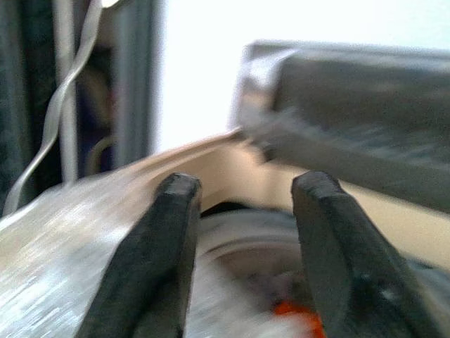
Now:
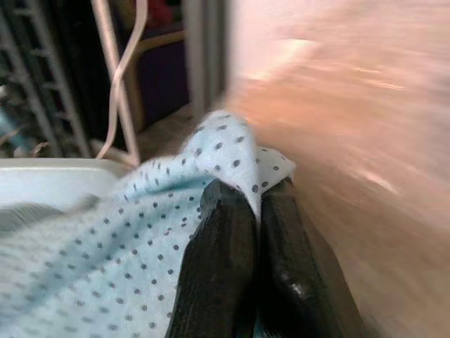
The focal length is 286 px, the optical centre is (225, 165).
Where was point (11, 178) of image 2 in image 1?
out of view
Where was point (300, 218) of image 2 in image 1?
on the gripper
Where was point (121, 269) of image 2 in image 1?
out of view
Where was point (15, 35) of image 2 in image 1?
out of view
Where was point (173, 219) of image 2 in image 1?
out of view
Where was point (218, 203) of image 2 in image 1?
on the gripper
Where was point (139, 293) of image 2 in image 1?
out of view
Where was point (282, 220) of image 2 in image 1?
on the gripper
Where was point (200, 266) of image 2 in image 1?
on the gripper
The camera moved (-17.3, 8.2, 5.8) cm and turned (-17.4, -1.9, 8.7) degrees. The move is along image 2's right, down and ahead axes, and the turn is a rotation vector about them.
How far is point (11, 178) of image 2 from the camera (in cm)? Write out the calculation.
Match in image 1: out of view, so can't triangulate
Depth ≈ 41.7 cm
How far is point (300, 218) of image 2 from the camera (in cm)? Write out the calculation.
Match in image 1: it moves with the camera, so can't triangulate
Depth ≈ 6.8 cm
